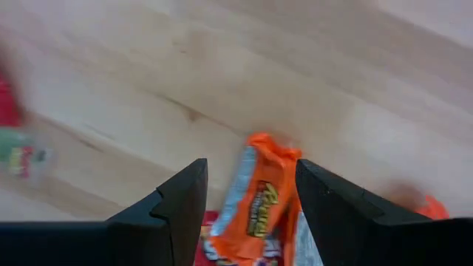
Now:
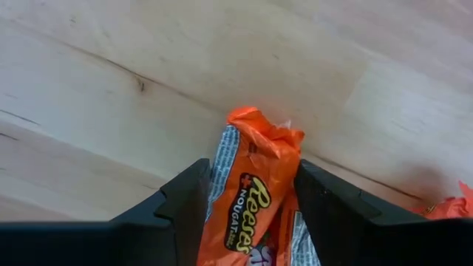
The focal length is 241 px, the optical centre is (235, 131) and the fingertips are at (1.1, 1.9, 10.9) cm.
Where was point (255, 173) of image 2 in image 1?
[267, 180]
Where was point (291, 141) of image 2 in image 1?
[293, 158]
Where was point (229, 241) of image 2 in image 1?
[249, 229]
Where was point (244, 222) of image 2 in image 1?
[260, 215]
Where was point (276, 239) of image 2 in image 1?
[285, 232]
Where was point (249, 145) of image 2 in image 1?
[263, 160]
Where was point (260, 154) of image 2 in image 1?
[271, 166]
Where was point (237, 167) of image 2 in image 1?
[254, 176]
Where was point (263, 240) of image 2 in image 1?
[275, 232]
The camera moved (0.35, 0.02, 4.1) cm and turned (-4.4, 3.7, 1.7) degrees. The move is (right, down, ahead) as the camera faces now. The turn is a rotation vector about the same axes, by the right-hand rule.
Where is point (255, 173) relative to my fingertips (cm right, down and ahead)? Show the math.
Same point in image 1: (267, 180)
Lens distortion: small
Corrected for the turn = (267, 180) rotated by (4.4, -3.7, -1.7) degrees = (252, 160)
Parallax in y = 160 - 173 = -13 px
Pixels from centre = 160 - 131 = 29 px
Depth = (focal length * move down - pixels from centre * move ahead) / parallax = (241 * 0.02 - 29 * 4.1) / (-13) = (4.82 - 118.9) / (-13) = -114.08 / (-13) = 8.8 cm
Right of the camera = (x - centre x) * depth / focal length = (255 - 235) * 8.8 / 241 = 0.7 cm
Down from the camera = (y - centre y) * depth / focal length = (173 - 131) * 8.8 / 241 = 1.5 cm
Offset = (right, down, depth) - fingertips = (0.7, 1.5, 8.8) - (1.1, 1.9, 10.9) = (-0.4, -0.4, -2.1) cm
Would the fingertips close on that exact spot? maybe
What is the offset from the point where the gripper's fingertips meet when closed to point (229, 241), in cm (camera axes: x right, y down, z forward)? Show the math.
Same point in image 1: (249, 229)
Lens distortion: small
Corrected for the turn = (249, 229) rotated by (4.4, -3.7, -1.7) degrees = (236, 208)
Parallax in y = 208 - 241 = -33 px
Pixels from centre = 208 - 131 = 77 px
Depth = (focal length * move down - pixels from centre * move ahead) / parallax = (241 * 0.02 - 77 * 4.1) / (-33) = (4.82 - 315.7) / (-33) = -310.88 / (-33) = 9.4 cm
Right of the camera = (x - centre x) * depth / focal length = (229 - 235) * 9.4 / 241 = -0.2 cm
Down from the camera = (y - centre y) * depth / focal length = (241 - 131) * 9.4 / 241 = 4.3 cm
Offset = (right, down, depth) - fingertips = (-0.2, 4.3, 9.4) - (1.1, 1.9, 10.9) = (-1.3, 2.4, -1.5) cm
Would the fingertips close on that exact spot? maybe
